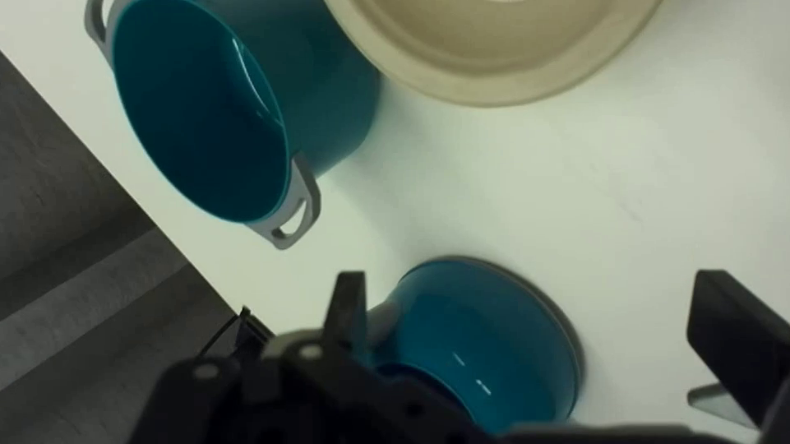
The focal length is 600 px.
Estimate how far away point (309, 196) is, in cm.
26.9
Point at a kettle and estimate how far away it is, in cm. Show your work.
Pixel: (486, 338)
Edges: (392, 290), (578, 396)
Size in pixels = √((578 - 392)² + (396 - 290)²) = 214 px
Real size ≈ 11.7 cm
Distance = focal length · real size / size in pixels = 600 · 11.7 / 214 = 32.8 cm
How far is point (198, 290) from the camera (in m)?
0.815
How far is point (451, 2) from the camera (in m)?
0.261
